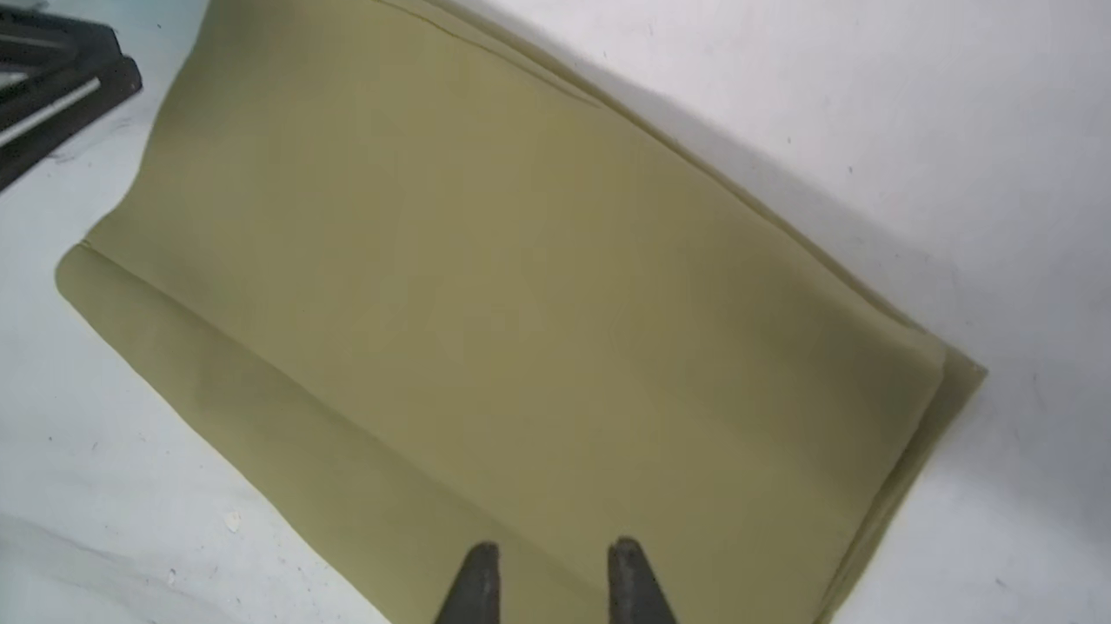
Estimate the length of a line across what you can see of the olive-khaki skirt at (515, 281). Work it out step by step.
True size ≈ 21.2 cm
Opposite edges: (321, 557), (634, 113)
Size in the image = √((634 − 321)² + (557 − 113)²) = 543 px
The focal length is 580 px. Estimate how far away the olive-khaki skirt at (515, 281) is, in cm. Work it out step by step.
Depth = focal length × true size / size in the image = 580 × 21.2 / 543 = 22.6 cm
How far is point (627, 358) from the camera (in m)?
0.206
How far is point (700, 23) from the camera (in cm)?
22.0
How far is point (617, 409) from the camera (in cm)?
20.4
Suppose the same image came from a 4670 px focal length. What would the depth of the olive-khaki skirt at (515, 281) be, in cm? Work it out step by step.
Depth = focal length × true size / size in the image = 4670 × 21.2 / 543 = 182.3 cm
